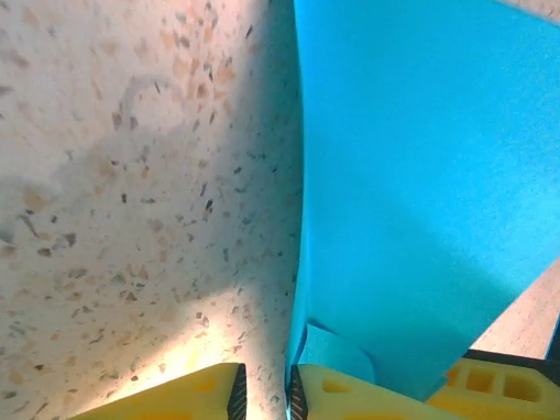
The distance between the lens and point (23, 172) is 67 millimetres.
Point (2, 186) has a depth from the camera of 65 millimetres.
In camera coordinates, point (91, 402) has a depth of 87 millimetres.
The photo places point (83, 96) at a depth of 71 millimetres.
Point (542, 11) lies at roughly 209 millimetres from the camera.
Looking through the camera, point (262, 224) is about 110 millimetres away.
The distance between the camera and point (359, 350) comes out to 128 millimetres.
